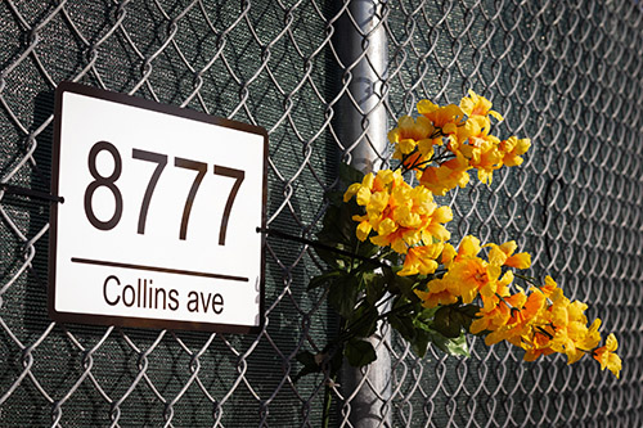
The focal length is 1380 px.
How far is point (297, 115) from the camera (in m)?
1.74
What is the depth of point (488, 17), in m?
2.04
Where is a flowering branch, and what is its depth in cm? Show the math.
Pixel: (425, 258)
Edge pixels: (347, 166), (615, 374)
Size in pixels = √((615 − 347)² + (374 − 166)²) = 339 px
True size ≈ 38.8 cm
Distance from the camera = focal length × true size / size in pixels = 1380 × 38.8 / 339 = 157.9 cm
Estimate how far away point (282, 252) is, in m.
1.69
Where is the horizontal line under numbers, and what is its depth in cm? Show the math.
Pixel: (158, 269)
Edge pixels: (72, 260), (247, 279)
Size in pixels = √((247 − 72)² + (279 − 260)²) = 176 px
True size ≈ 18.6 cm
Distance from the camera = focal length × true size / size in pixels = 1380 × 18.6 / 176 = 145.8 cm
